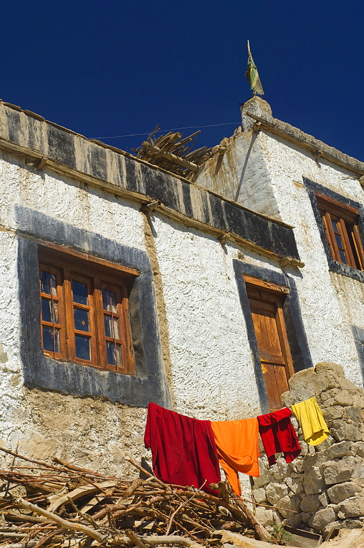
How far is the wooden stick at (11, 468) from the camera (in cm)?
455.5
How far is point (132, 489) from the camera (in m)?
4.566
